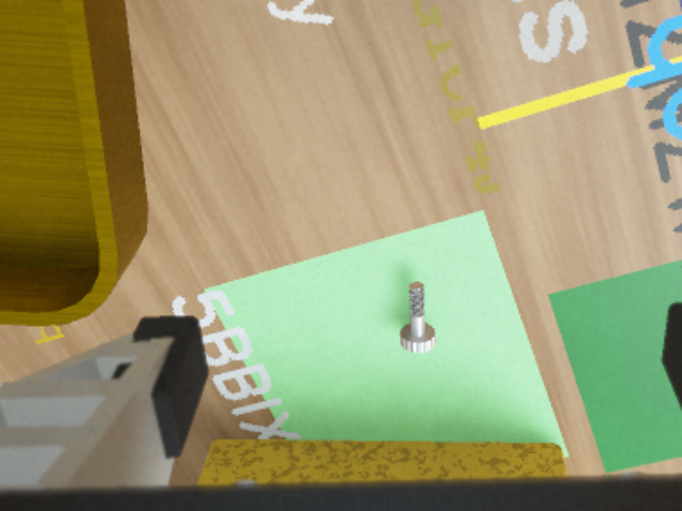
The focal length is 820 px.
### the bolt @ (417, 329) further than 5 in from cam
Yes.

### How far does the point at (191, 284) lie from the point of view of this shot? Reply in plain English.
It's 8.8 in away.

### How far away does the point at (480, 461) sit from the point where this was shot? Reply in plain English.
The depth is 9.2 in.

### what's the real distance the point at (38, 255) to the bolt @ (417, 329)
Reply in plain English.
Roughly 3.9 in in a straight line.

